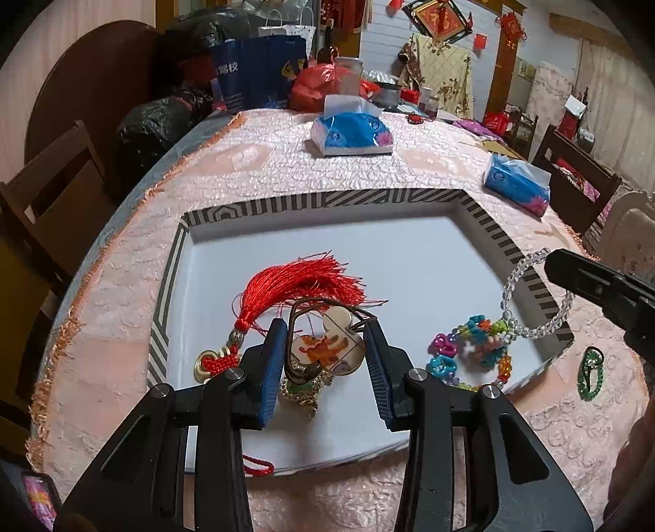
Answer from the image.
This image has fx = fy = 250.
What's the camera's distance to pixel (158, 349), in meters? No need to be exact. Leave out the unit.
0.14

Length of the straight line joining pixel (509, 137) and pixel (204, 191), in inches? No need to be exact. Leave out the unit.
137

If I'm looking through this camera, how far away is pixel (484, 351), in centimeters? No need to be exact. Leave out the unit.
16

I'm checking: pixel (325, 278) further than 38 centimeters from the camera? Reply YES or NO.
NO

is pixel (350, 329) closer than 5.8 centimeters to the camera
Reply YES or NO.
NO

